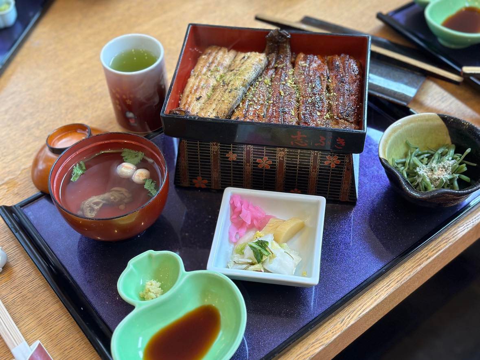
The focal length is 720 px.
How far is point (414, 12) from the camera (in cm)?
84.7
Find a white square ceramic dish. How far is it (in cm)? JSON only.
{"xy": [297, 242], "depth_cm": 62.3}
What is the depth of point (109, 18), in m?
0.886
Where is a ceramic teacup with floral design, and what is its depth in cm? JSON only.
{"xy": [136, 84], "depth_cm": 67.6}
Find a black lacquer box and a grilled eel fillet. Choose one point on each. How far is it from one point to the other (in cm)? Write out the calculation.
Black lacquer box: at (262, 129), depth ≈ 60.0 cm
Grilled eel fillet: at (283, 86), depth ≈ 65.0 cm
Difference in the image plane ≈ 4.7 cm
Depth difference = 65.0 − 60.0 = 5.0 cm
Straight-line distance = √(difference in the image plane² + depth difference²) = √(4.7² + 5.0²) = 6.9 cm
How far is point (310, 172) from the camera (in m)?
0.637
